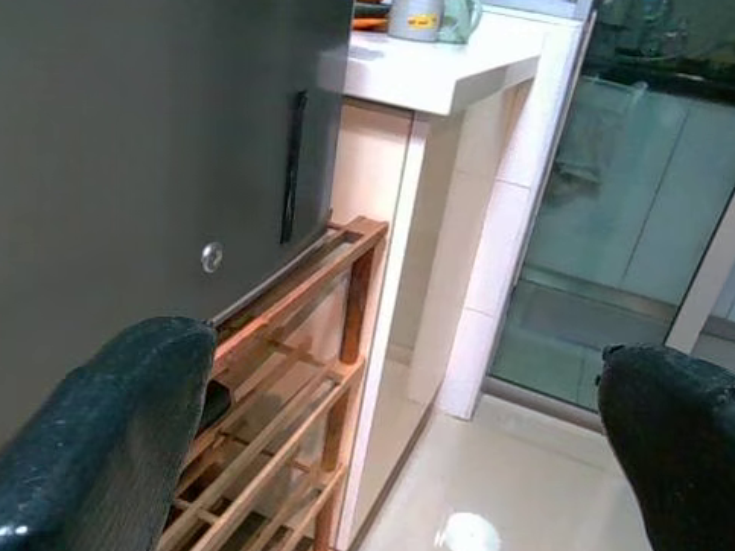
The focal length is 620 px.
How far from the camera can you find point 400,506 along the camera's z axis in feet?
3.588

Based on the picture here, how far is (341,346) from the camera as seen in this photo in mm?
745

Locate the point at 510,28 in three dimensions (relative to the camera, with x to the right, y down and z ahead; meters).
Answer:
(0.237, -0.411, 1.038)

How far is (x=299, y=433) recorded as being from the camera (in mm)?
649

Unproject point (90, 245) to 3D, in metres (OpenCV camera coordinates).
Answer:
(-0.138, -0.015, 0.302)

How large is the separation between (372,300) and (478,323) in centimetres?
56.2

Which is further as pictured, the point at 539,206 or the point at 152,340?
the point at 539,206

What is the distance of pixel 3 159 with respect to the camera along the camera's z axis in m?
0.247

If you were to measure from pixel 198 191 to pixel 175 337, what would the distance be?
0.991 feet

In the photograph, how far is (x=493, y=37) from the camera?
1.047 metres

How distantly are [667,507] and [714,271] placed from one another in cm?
126.7

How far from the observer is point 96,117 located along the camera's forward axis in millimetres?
284

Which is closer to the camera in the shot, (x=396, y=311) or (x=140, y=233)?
(x=140, y=233)

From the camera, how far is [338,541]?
35.85 inches

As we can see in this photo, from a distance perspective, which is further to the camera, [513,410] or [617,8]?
[513,410]

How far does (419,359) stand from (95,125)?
75.7cm

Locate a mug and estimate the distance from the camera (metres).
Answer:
(417, 9), 0.922 metres

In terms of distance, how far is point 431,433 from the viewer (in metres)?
1.281
